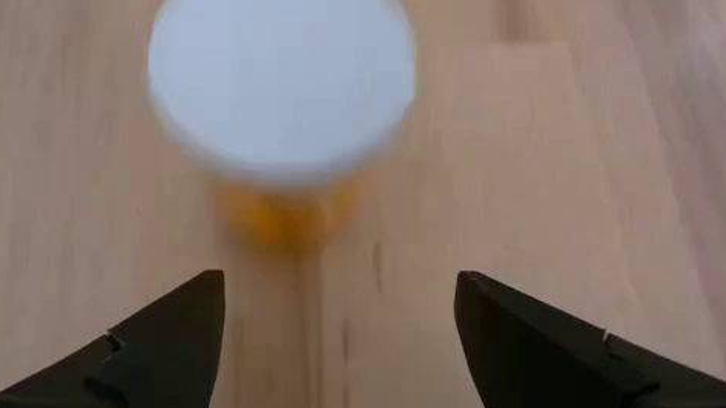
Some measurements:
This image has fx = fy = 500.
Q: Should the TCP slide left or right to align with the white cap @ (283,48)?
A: Left.
